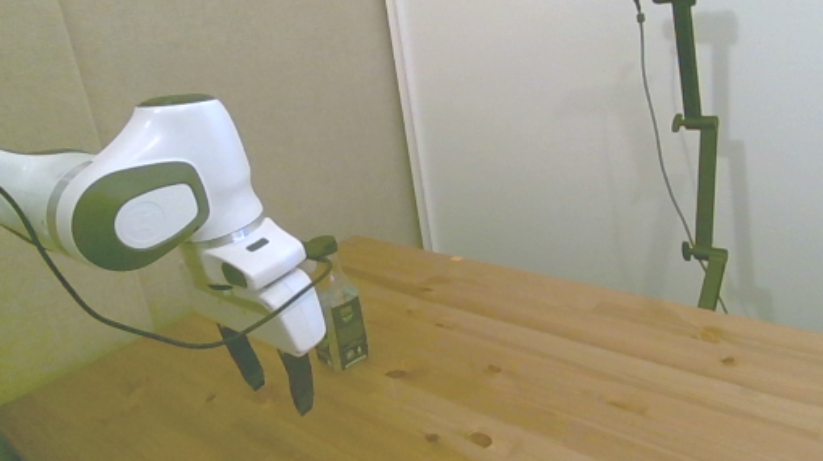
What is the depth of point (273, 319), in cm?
60.2
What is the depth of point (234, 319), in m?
0.656
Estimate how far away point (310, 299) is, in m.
0.600
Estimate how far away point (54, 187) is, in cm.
53.1
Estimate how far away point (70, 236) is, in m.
0.505
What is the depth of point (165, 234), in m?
0.526
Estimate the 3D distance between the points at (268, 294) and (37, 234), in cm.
20.5
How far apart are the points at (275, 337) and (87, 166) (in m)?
0.231
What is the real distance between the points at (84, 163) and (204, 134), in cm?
10.0
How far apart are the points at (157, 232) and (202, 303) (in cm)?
20.0
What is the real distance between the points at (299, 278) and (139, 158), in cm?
17.8
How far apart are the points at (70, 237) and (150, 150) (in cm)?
9.2
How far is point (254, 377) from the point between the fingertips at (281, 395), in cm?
4.3
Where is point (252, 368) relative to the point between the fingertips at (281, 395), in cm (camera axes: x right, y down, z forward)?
-3.7, -2.6, 1.5
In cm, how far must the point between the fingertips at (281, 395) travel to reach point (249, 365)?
5.2
